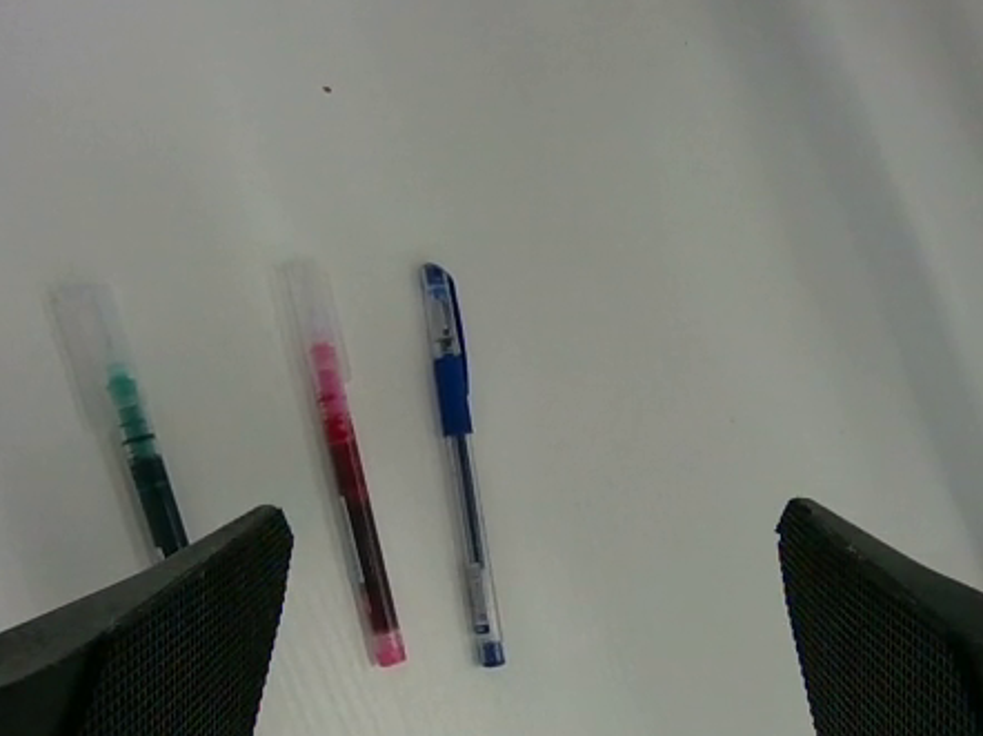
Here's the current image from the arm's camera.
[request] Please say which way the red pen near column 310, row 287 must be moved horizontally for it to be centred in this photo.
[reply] right
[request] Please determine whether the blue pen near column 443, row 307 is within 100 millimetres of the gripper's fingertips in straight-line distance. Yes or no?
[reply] no
